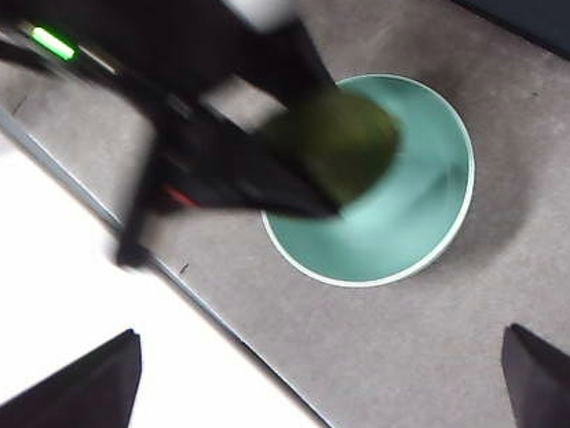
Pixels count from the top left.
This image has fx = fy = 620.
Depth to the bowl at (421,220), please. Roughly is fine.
about 15 inches
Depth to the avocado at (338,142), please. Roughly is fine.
about 9 inches
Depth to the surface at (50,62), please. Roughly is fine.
about 8 inches
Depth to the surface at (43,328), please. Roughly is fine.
about 18 inches
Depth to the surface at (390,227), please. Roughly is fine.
about 15 inches
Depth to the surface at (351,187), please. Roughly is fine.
about 10 inches
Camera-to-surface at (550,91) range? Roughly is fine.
about 14 inches
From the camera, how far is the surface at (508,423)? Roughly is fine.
about 13 inches
